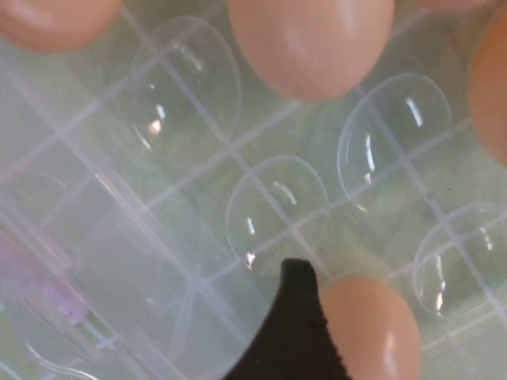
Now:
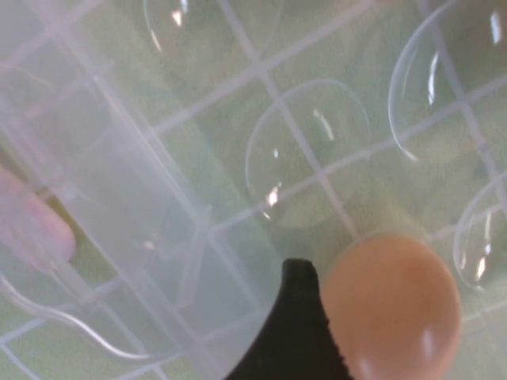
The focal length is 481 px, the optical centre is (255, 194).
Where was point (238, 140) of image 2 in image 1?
[219, 206]
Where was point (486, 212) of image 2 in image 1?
[440, 248]
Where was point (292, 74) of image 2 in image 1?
[258, 150]
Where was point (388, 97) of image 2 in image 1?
[340, 162]
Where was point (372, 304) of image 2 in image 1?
[340, 340]
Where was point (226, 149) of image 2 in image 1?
[210, 214]
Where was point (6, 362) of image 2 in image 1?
out of view
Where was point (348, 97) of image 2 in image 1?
[306, 165]
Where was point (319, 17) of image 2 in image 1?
[274, 105]
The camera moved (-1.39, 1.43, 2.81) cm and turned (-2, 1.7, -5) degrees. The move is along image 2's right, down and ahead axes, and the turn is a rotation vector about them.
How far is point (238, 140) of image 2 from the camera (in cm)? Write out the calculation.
Same point in image 1: (219, 206)
Lens distortion: small
Without the rotation = (219, 206) rotated by (2, -1.7, 5) degrees = (204, 185)
Disparity in y = 185 - 140 = 45 px
Pixels from centre = 185 - 194 = -9 px
Depth = (focal length * move down - pixels from centre * move ahead) / disparity = (481 * 1.43 - (-9) * 2.81) / 45 = (687.83 - (-25.29)) / 45 = 713.12 / 45 = 15.8 cm
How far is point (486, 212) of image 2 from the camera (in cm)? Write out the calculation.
Same point in image 1: (440, 248)
Lens distortion: small
Without the rotation = (440, 248) rotated by (2, -1.7, 5) degrees = (419, 246)
Disparity in x = 419 - 486 = -67 px
Pixels from centre = 419 - 255 = 164 px
Depth = (focal length * move right - pixels from centre * move ahead) / disparity = (481 * (-1.39) - 164 * 2.81) / (-67) = (-668.59 - 460.84) / (-67) = -1129.43 / (-67) = 16.9 cm
